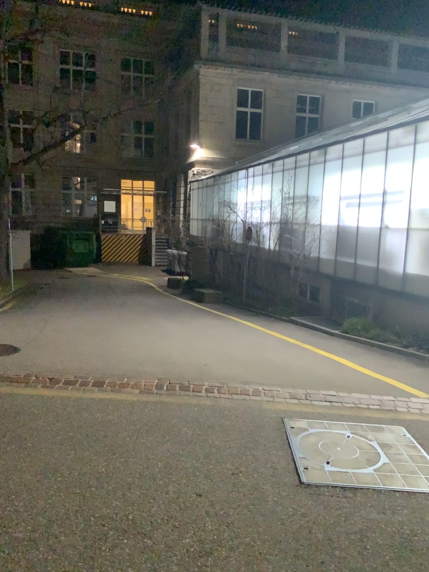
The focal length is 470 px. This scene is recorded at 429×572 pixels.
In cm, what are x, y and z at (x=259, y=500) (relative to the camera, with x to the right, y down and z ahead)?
(29, 138, 297)

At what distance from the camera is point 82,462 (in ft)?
10.8

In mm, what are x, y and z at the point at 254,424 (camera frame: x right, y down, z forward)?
(357, 1258, 4121)

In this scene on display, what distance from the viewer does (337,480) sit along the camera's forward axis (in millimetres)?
3244

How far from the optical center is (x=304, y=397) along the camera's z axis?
477 cm

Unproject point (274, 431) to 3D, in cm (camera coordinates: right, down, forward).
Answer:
(52, 128, 400)

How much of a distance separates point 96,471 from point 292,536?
1358mm

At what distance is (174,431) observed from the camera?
390cm

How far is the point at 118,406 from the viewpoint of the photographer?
170 inches

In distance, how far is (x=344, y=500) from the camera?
3016 millimetres

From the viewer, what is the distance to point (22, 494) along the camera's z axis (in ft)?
9.47

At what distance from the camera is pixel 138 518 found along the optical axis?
2723mm

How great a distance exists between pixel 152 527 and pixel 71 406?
1853 mm

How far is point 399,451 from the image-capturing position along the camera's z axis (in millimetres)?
3734
